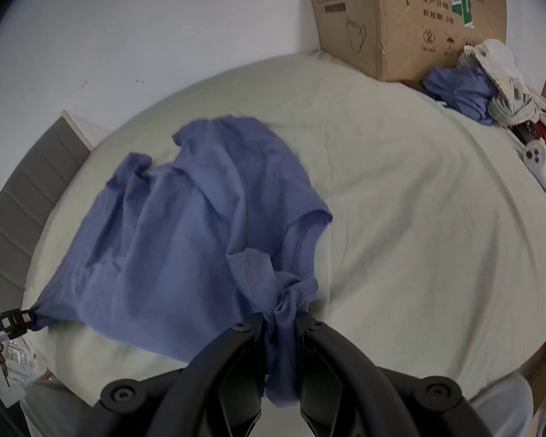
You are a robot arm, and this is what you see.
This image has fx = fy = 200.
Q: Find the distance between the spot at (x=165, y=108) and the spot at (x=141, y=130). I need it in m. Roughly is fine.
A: Taking depth into account, the spot at (x=165, y=108) and the spot at (x=141, y=130) are 0.15m apart.
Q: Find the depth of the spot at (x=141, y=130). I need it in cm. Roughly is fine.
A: From the lens, the spot at (x=141, y=130) is about 59cm away.
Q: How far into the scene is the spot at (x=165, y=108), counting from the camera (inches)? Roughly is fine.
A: The estimated depth of the spot at (x=165, y=108) from the camera is 26in.
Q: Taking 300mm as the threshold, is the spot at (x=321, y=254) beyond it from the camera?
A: No
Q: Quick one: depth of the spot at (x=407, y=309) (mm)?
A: The camera sees the spot at (x=407, y=309) at a depth of 126mm.
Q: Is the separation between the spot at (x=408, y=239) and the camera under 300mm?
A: Yes
